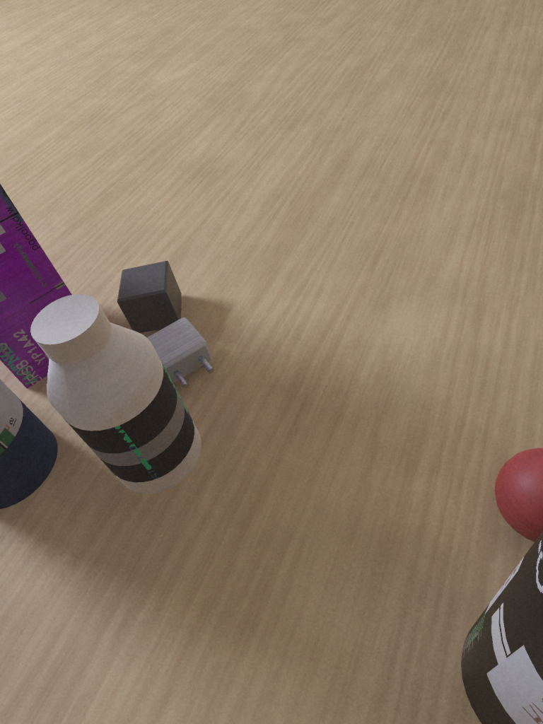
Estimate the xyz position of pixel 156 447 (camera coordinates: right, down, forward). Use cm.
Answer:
(-5.9, 4.4, 24.4)

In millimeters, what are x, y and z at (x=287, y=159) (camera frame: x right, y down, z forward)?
(17, -212, 495)

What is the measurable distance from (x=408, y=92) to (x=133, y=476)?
53.1 centimetres

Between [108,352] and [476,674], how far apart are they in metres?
0.188

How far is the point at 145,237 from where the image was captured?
1.457 ft

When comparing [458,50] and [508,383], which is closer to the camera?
[508,383]

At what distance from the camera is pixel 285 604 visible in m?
0.223

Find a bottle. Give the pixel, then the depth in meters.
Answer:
[116, 395], 0.211 meters

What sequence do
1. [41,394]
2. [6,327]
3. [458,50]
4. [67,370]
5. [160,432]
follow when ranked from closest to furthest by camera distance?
[67,370], [160,432], [6,327], [41,394], [458,50]

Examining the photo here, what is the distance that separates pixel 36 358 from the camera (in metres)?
0.334

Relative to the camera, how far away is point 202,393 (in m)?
0.313

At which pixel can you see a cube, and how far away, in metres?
(150, 297), 0.334 metres

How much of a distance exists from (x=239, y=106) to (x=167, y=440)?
1.679 feet

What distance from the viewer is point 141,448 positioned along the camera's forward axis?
23.8 centimetres

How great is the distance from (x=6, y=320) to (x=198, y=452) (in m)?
0.153

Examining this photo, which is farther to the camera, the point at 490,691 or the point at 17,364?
the point at 17,364

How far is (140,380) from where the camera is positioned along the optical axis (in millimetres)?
217

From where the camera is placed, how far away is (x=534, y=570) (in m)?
0.107

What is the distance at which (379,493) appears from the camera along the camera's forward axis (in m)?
0.250
